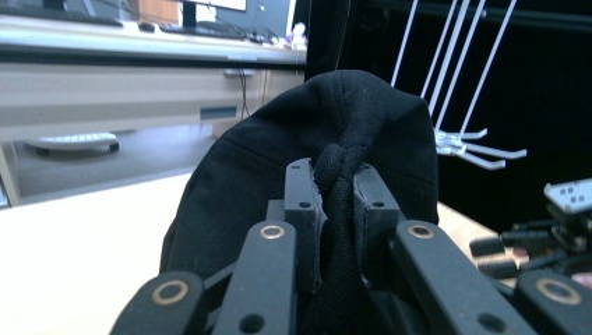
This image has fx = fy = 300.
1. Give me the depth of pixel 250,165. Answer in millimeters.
Close to 153 millimeters.
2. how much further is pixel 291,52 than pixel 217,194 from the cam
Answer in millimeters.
1450 millimeters.
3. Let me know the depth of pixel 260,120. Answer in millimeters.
Somewhere near 166 millimeters.
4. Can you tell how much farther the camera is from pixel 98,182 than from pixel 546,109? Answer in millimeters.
484 millimeters farther.
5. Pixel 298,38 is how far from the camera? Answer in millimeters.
Close to 1880 millimeters.
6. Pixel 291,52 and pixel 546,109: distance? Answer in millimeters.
Straight line: 1126 millimeters.
